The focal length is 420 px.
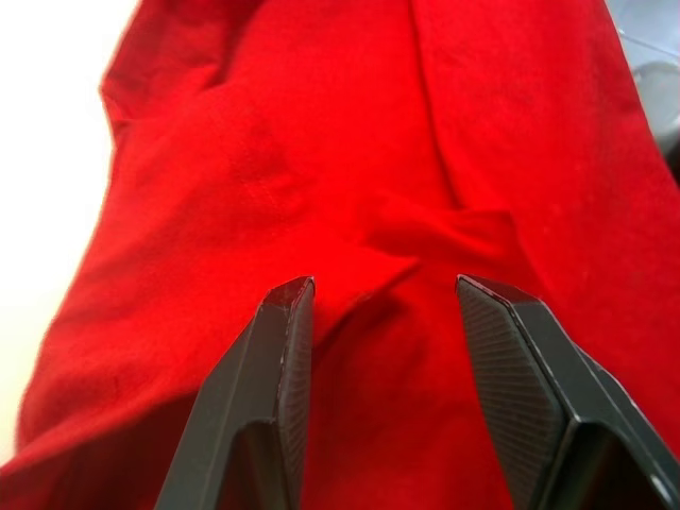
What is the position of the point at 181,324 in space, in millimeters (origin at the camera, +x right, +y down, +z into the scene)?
(-40, 18, 105)

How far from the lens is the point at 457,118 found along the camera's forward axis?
0.146 m

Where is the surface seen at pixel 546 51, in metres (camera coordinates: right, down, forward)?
(0.074, -0.072, 0.148)

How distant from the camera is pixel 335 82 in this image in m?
0.155

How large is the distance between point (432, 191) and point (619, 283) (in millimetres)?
62

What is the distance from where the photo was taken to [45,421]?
9.7 cm

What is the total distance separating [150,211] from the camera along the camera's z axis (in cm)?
12.2

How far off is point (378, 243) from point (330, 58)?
0.259ft

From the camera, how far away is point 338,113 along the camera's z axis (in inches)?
5.95

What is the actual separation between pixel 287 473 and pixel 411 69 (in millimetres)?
144

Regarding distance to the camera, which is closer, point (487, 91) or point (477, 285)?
point (477, 285)

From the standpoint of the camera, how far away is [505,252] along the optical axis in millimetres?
120

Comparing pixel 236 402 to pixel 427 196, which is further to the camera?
pixel 427 196

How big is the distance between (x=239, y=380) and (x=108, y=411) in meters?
0.049

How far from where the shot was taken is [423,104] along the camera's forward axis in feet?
0.502

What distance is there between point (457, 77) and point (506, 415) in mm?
122

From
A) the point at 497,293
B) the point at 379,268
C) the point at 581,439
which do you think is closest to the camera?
the point at 581,439

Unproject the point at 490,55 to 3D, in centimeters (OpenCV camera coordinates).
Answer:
(5.5, -7.2, 15.1)

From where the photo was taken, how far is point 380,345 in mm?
111

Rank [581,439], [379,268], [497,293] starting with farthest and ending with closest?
1. [379,268]
2. [497,293]
3. [581,439]

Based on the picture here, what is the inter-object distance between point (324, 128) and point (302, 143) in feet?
0.036

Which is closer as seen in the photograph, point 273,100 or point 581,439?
point 581,439

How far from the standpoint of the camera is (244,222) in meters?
0.124
